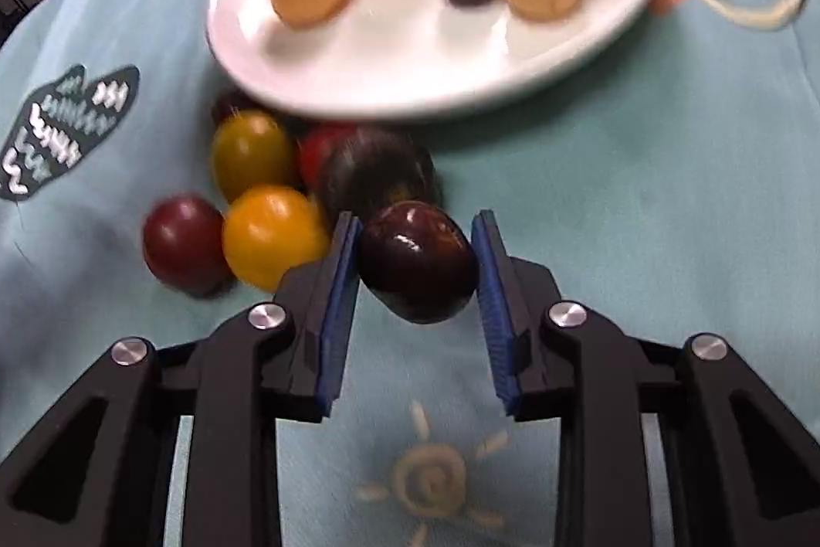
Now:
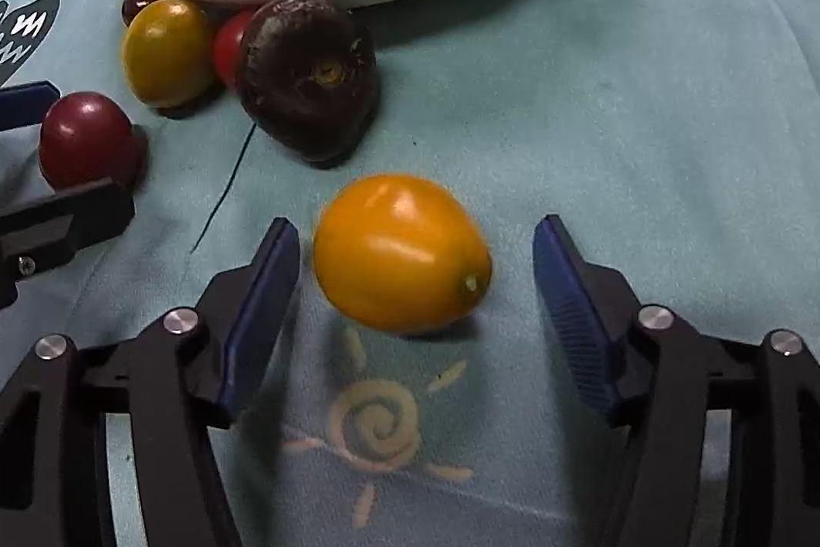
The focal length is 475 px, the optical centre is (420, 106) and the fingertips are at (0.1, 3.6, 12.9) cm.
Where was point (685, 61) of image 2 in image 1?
[723, 163]
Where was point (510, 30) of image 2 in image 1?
[567, 140]
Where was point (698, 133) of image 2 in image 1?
[727, 237]
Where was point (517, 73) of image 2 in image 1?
[571, 186]
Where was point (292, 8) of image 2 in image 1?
[365, 148]
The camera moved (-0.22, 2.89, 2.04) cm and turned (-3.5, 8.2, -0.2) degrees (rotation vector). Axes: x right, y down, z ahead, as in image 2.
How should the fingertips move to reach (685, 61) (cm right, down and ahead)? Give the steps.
Same point in image 1: (723, 163)
Lens distortion: too large to triangulate
Depth: about 14.8 cm
Right of the camera: about 9.3 cm
Down from the camera: about -1.6 cm
From the fingertips = (right, down, depth) - fingertips = (9.3, -1.6, 14.8) - (0.1, 3.6, 12.9) = (9.2, -5.2, 1.9) cm
Between the fingers? no
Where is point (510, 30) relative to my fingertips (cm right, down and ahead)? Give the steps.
Same point in image 1: (567, 140)
Lens distortion: small
With the camera's turn undone = (567, 140) rotated by (3.5, -8.2, 0.2) degrees = (495, 111)
Shift in y = 111 - 30 = 81 px
Pixels from centre = 111 - 106 = 5 px
Depth = (focal length * move down - pixels from centre * move ahead) / shift = (475 * 2.89 - 5 * 2.04) / 81 = (1372.75 - 10.2) / 81 = 1362.55 / 81 = 16.8 cm
Right of the camera: about 3.3 cm
Down from the camera: about -2.8 cm
From the fingertips = (right, down, depth) - fingertips = (3.3, -2.8, 16.8) - (0.1, 3.6, 12.9) = (3.2, -6.4, 3.9) cm
Between the fingers? no
